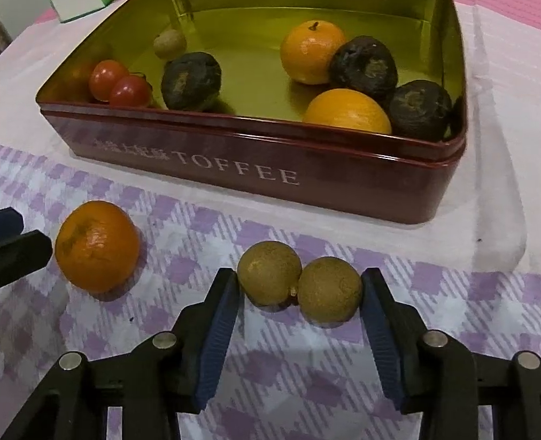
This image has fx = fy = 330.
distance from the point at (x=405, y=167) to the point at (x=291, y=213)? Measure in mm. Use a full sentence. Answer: The Euclidean distance from the point at (x=405, y=167) to the point at (x=291, y=213) measures 59 mm.
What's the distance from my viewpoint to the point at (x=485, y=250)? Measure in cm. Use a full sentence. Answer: The depth of the point at (x=485, y=250) is 11.9 cm.
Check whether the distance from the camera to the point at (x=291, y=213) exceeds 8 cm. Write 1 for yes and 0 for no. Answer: 1
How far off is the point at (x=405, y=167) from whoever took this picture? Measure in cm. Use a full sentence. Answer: The distance from the camera to the point at (x=405, y=167) is 10.2 cm.
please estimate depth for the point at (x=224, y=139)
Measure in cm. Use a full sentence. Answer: In this image, the depth of the point at (x=224, y=139) is roughly 12.2 cm.
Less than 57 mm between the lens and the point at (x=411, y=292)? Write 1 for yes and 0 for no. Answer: 0
